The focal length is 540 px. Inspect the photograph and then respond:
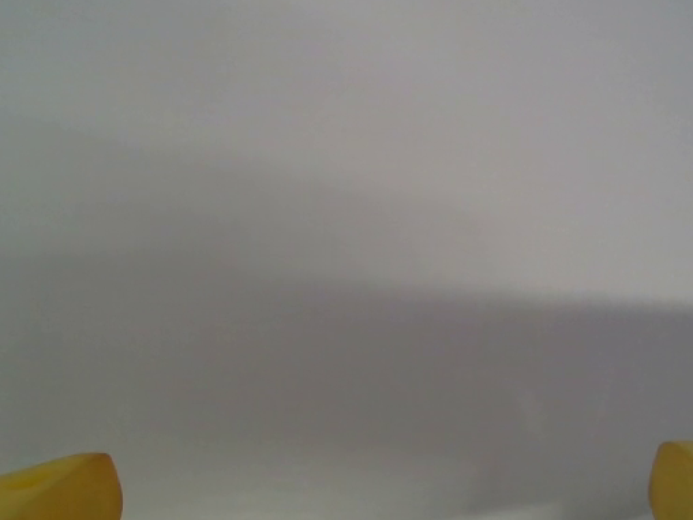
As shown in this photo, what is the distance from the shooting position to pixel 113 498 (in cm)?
9.4

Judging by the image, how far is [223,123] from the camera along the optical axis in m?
0.190

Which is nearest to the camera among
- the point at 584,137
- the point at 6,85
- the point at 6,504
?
the point at 6,504

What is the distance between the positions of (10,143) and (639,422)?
25.5 centimetres

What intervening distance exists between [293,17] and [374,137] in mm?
59

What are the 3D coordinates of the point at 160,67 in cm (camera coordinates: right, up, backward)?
(-6.4, 6.6, -18.8)

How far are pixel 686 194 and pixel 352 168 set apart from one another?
0.213 m

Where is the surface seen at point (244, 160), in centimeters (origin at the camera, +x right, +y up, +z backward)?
(-3.5, 3.4, -18.9)

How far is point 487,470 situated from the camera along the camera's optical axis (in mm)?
185

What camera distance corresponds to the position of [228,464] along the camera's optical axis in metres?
0.152

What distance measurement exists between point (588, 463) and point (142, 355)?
171 mm

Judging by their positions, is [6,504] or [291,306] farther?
[291,306]

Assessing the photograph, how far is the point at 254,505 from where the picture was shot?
0.150 m

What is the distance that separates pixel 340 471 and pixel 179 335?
0.065m

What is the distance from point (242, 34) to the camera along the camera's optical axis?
20.7 centimetres

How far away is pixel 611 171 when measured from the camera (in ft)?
0.905

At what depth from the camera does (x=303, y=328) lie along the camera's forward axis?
0.175 meters

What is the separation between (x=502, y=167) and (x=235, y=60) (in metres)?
0.123

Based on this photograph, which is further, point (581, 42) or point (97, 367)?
point (581, 42)

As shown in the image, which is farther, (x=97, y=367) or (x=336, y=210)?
(x=336, y=210)

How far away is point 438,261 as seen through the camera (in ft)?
0.683

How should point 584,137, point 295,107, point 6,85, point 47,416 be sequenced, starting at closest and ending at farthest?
point 47,416, point 6,85, point 295,107, point 584,137

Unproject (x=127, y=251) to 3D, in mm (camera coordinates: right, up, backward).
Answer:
(-65, 2, -161)
